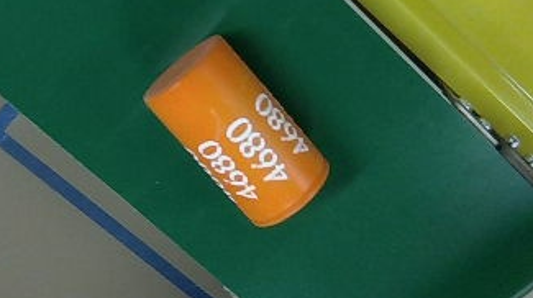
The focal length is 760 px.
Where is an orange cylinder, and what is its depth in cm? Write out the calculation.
Pixel: (215, 105)
Edge pixels: (177, 62), (302, 205)
Apparent size = sqrt((302 - 177)^2 + (205 - 62)^2) = 190 px
True size ≈ 8.6 cm
Distance from the camera = focal length * true size / apparent size = 760 * 8.6 / 190 = 34.4 cm
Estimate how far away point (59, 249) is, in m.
0.486
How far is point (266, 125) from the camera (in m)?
0.337
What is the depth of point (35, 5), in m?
0.355
